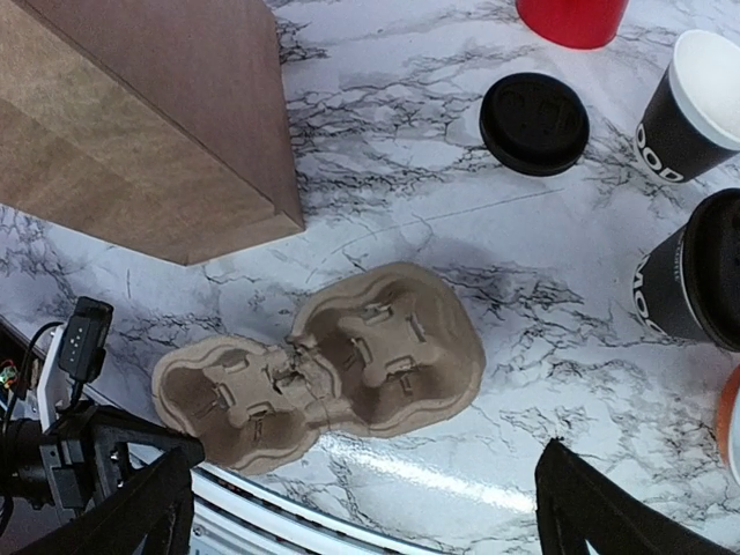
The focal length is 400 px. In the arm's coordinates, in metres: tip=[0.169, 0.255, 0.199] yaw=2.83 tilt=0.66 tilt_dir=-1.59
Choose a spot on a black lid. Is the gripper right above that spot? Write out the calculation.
Black lid: pixel (533, 115)
Spot straight below the gripper: (415, 400)
Offset right in the picture ≈ 0.097 m
Offset up in the picture ≈ 0.196 m
Picture right, in the arm's axes = (cos(yaw), sin(yaw)) = (cos(2.83), sin(2.83)) = (-0.952, 0.307)
Picture up, in the arm's axes = (-sin(yaw), cos(yaw)) = (-0.307, -0.952)
Move = offset right · picture right + offset up · picture up = 0.097 · (-0.952, 0.307) + 0.196 · (-0.307, -0.952) = (-0.153, -0.157) m
Target = tip + move = (0.169, 0.255) + (-0.153, -0.157) = (0.016, 0.098) m
Length of the move = √((-0.153)² + (-0.157)²) = 0.219 m
Lined up (within 0.02 m)? 0.219 ≥ 0.02, so no
